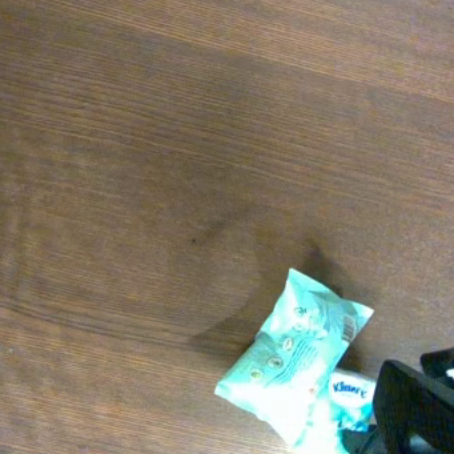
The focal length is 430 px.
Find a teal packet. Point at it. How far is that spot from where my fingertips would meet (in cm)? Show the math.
Where the fingertips would meet: pixel (161, 388), depth ≈ 9.5 cm
Teal packet: pixel (274, 382), depth ≈ 33.6 cm
Ahead = object depth - fingertip depth = 33.6 - 9.5 = 24.1 cm
Right of the fingertips ≈ 8.6 cm
Down from the fingertips ≈ 8.1 cm
Total distance = sqrt(ahead^2 + right^2 + down^2) = sqrt(24.1^2 + 8.6^2 + 8.1^2) = 26.8 cm
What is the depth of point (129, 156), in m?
0.381
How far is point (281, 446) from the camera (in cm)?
37.3
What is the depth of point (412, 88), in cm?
39.9
